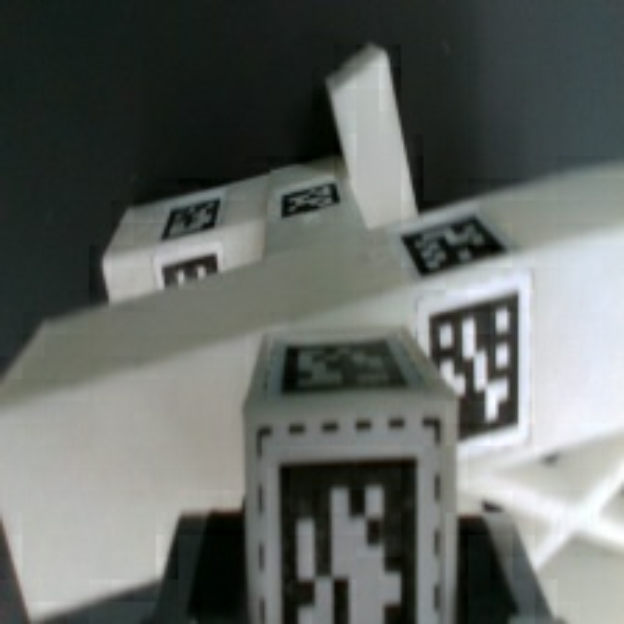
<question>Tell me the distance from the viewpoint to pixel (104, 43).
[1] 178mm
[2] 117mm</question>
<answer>1</answer>
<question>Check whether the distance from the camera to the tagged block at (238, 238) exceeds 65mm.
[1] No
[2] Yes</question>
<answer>2</answer>
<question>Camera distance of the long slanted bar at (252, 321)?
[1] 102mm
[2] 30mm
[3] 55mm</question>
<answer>1</answer>
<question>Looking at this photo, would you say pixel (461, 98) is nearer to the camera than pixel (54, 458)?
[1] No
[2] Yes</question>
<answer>1</answer>
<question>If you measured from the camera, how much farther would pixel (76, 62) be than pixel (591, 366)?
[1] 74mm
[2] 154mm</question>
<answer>1</answer>
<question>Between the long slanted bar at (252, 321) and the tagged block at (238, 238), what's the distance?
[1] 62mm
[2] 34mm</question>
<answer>1</answer>
